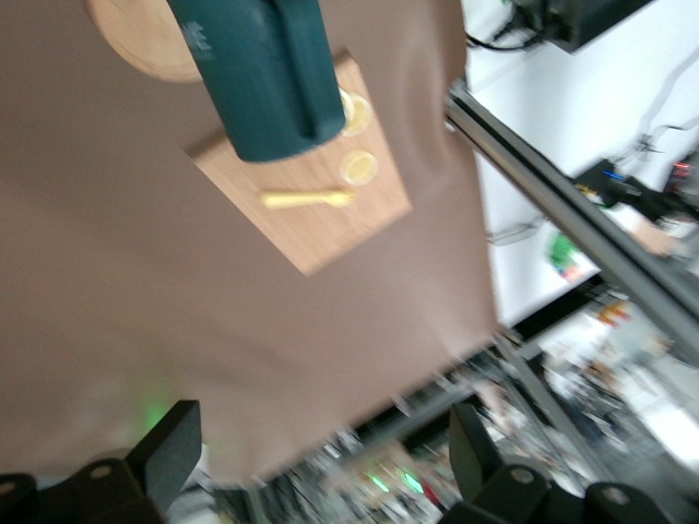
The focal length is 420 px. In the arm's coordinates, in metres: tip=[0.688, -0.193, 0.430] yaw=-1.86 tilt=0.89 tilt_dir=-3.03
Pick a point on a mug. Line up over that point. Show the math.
Mug: pixel (261, 70)
Where the gripper would land: (148, 28)
Offset right in the picture ≈ 0.039 m
Offset up in the picture ≈ 0.063 m (measured parallel to the ground, though from here the point appears below the landing spot)
Picture right, in the arm's axes = (cos(yaw), sin(yaw)) = (cos(-1.86), sin(-1.86)) = (-0.285, -0.958)
Picture up, in the arm's axes = (-sin(yaw), cos(yaw)) = (0.958, -0.285)
Move = offset right × picture right + offset up × picture up = 0.039 × (-0.285, -0.958) + 0.063 × (0.958, -0.285) = (0.049, -0.055) m
New position = tip + move = (0.688, -0.193) + (0.049, -0.055) = (0.737, -0.248) m
Distance to move = √(0.049² + (-0.055)²) = 0.074 m
Lined up already (within 0.02 m)? 0.074 ≥ 0.02, so no
